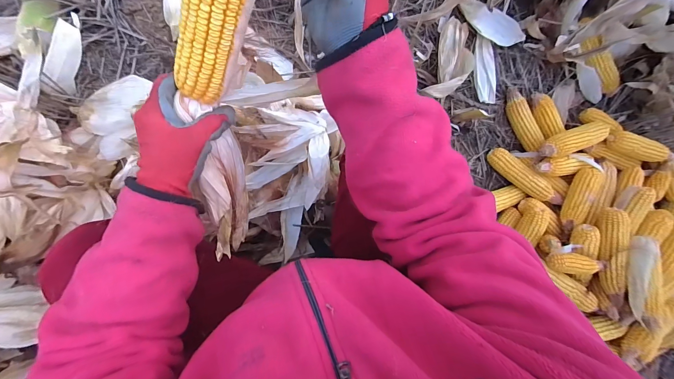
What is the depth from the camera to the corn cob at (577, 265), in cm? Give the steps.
Edges: (545, 259), (602, 269)
True span across the line of sight ≈ 12.8 cm
Span in the image = √((602 - 545)² + (269 - 259)²) = 58 px
Focal length ≈ 300 px
Distance from the camera = focal length × true span / span in the image = 300 × 12.8 / 58 = 66.2 cm
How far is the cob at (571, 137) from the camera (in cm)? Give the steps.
Edges: (540, 152), (609, 126)
True span across the line of sight ≈ 18.1 cm
Span in the image = √((609 - 540)² + (152 - 126)²) = 74 px
Distance from the camera = focal length × true span / span in the image = 300 × 18.1 / 74 = 73.4 cm
